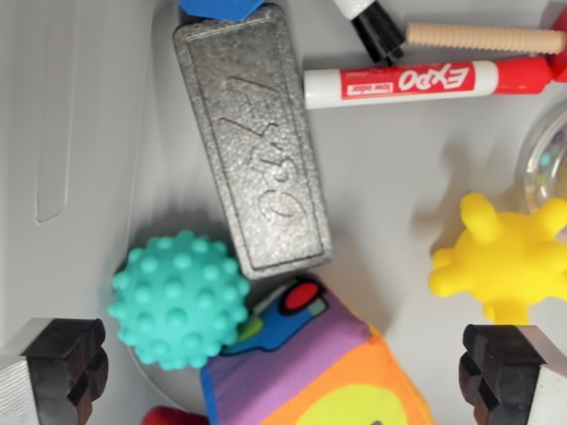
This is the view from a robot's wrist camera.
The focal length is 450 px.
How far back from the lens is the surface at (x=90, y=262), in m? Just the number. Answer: 0.221
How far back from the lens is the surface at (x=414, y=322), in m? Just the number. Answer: 0.275
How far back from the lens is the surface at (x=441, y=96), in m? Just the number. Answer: 0.222
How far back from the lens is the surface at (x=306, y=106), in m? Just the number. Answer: 0.223
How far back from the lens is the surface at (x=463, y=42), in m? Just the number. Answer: 0.216
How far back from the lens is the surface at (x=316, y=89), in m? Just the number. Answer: 0.217
